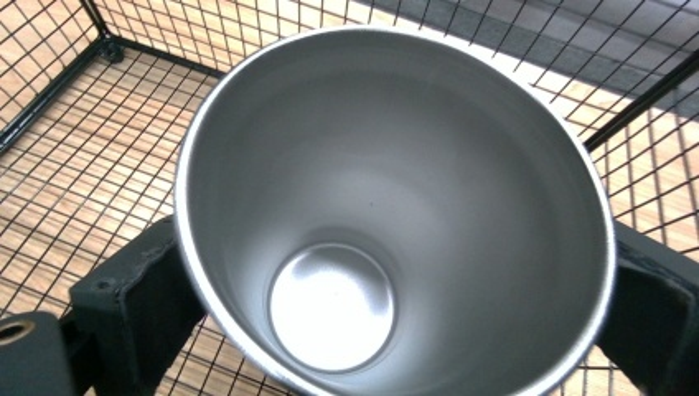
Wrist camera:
How far does the camera sit from point (216, 66)?
Options: 25.6 centimetres | 9.3 centimetres | 15.4 centimetres
Answer:
25.6 centimetres
How far does the camera sit from point (190, 93)?
Options: 24.5 centimetres | 53.3 centimetres | 116.0 centimetres | 11.2 centimetres
Answer:
24.5 centimetres
How far does the camera sit from point (201, 372)?
Options: 31.0 centimetres | 55.7 centimetres | 17.3 centimetres
Answer:
17.3 centimetres
How far does the camera sit from point (127, 116)?
Options: 12.2 centimetres | 23.2 centimetres
Answer:
23.2 centimetres
